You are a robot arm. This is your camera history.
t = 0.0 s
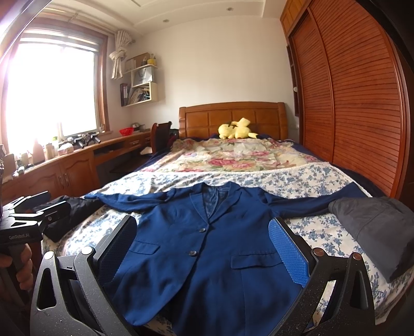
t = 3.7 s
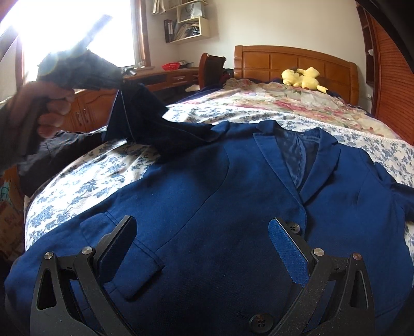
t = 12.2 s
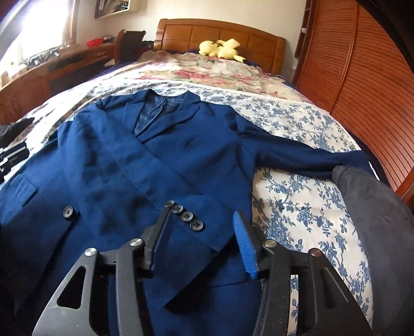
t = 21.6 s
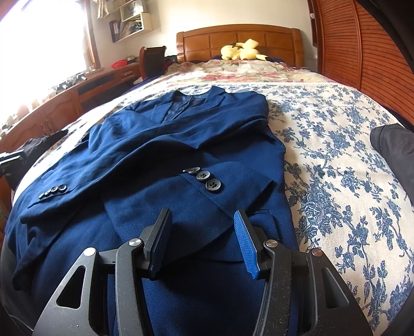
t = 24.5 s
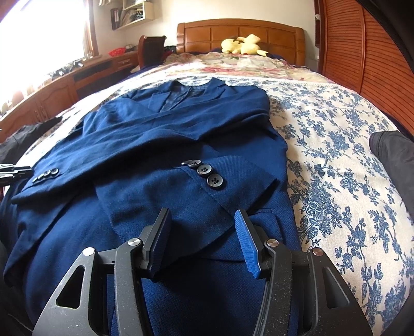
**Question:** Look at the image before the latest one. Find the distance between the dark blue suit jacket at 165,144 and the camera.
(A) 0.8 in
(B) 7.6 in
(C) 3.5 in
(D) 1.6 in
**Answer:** (B)

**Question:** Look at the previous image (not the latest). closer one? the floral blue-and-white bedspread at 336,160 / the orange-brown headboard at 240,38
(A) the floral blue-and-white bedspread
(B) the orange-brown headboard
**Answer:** (A)

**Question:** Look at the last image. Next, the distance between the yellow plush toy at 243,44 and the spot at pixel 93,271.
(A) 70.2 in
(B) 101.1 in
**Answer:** (A)

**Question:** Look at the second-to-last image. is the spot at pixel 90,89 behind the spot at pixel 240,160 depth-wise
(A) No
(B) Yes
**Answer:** (B)

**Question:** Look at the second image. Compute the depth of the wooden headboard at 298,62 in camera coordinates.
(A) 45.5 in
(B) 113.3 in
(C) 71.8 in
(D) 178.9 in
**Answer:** (A)

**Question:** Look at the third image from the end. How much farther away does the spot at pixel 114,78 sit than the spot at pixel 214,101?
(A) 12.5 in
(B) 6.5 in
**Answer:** (B)

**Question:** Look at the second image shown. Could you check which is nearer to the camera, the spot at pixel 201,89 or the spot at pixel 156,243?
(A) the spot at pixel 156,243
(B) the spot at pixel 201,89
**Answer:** (A)

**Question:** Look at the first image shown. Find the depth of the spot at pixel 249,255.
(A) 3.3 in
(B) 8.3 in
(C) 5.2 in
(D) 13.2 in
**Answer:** (D)

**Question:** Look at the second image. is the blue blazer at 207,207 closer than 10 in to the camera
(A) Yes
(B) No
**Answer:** (A)

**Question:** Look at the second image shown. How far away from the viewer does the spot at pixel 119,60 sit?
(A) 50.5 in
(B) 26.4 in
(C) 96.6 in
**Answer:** (A)

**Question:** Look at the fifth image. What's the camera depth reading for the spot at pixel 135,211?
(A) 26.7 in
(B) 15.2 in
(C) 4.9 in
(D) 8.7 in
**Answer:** (C)

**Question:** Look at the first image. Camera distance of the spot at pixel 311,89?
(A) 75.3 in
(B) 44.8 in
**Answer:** (B)

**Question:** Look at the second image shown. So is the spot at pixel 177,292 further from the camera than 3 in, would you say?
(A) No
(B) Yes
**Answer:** (B)

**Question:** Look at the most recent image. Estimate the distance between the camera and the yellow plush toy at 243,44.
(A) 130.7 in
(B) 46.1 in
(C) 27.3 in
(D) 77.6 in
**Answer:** (B)

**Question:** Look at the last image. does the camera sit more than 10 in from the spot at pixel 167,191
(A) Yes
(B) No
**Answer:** (B)

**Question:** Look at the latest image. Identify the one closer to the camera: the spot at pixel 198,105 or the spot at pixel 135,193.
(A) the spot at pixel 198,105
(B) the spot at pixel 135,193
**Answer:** (B)

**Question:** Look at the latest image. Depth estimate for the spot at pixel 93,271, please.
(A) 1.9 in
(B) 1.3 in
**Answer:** (A)

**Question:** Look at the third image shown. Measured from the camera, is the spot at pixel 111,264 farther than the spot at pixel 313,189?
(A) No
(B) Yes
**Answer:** (A)

